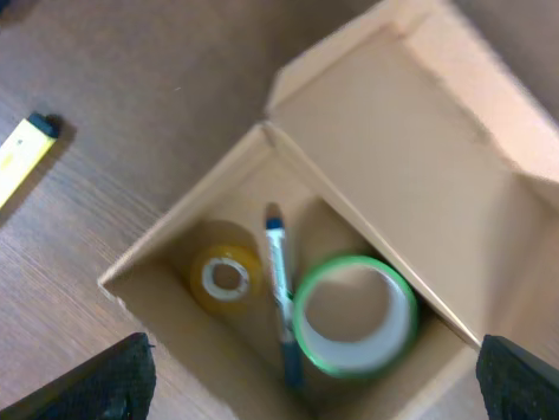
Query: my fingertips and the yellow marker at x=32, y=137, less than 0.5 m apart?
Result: Yes.
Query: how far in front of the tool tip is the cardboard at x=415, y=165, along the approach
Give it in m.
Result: 0.179 m.
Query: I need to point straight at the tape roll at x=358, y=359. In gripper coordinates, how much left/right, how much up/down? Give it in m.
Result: Right by 0.030 m, down by 0.161 m.
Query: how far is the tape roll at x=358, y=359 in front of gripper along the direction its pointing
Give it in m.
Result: 0.156 m.
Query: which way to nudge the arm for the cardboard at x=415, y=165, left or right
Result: Right.
